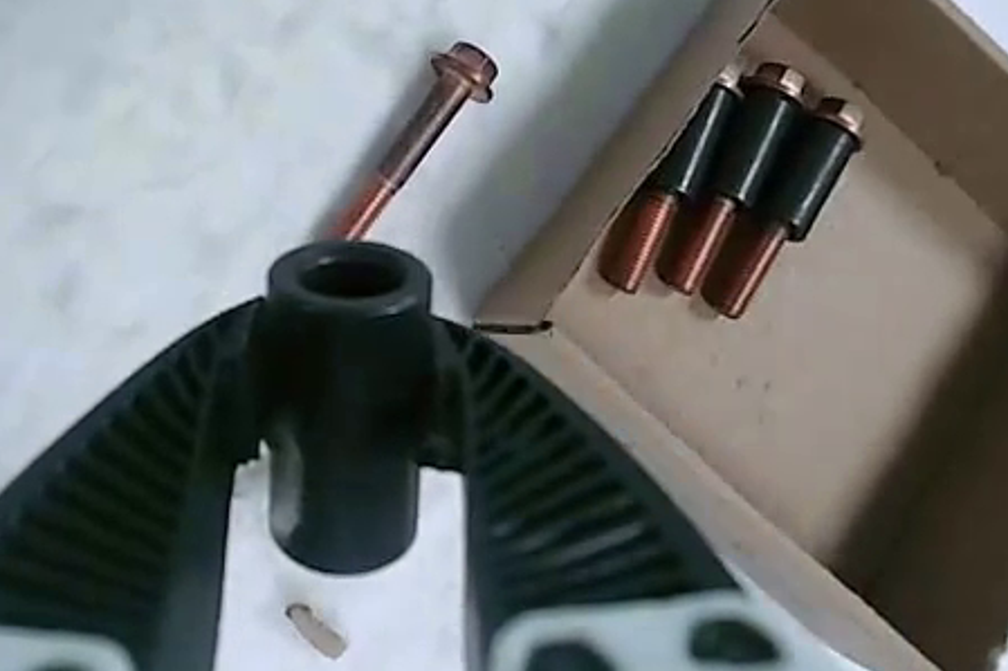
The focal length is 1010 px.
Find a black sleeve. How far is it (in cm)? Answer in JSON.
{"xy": [344, 429], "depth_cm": 11.7}
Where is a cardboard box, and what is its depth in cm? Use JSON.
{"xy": [887, 328], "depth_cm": 31.2}
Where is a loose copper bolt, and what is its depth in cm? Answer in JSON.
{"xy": [416, 142], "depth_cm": 27.6}
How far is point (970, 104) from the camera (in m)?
0.295
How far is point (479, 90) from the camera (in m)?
0.280
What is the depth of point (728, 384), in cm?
29.6
